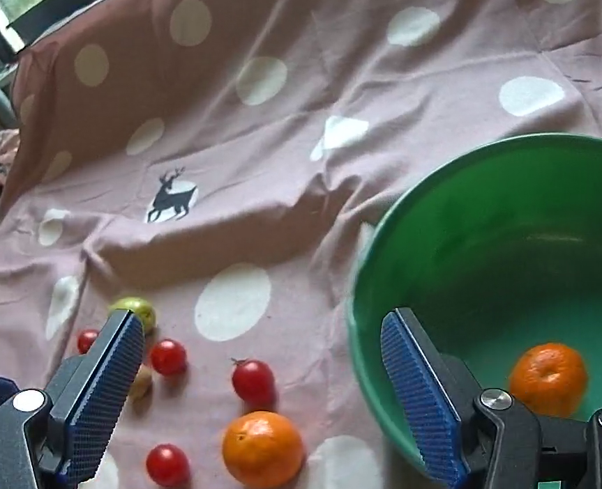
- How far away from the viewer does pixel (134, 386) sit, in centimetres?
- 29.4 centimetres.
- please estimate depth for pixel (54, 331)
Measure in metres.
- 0.348 metres.
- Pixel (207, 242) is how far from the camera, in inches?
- 14.1 inches.
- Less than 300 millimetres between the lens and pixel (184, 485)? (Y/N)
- Y.
